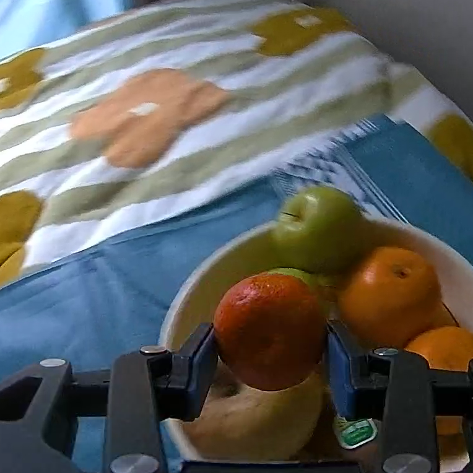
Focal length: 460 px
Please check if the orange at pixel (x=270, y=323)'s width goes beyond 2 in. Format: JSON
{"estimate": false}
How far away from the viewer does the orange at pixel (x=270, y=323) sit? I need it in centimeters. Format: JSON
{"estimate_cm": 13.1}
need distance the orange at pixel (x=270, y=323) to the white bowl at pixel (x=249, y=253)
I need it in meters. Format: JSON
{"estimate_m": 0.166}
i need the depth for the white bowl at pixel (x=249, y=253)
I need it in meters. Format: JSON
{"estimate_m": 0.296}
